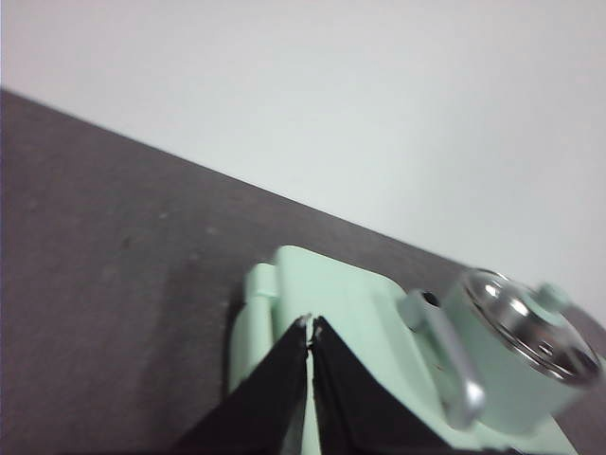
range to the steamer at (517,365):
0.39 metres.
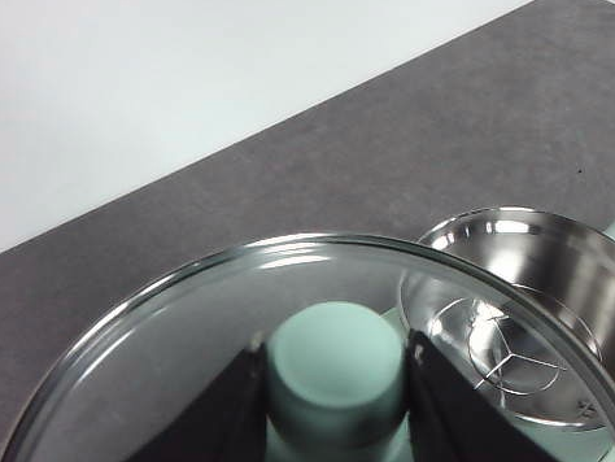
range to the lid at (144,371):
0.17 metres.
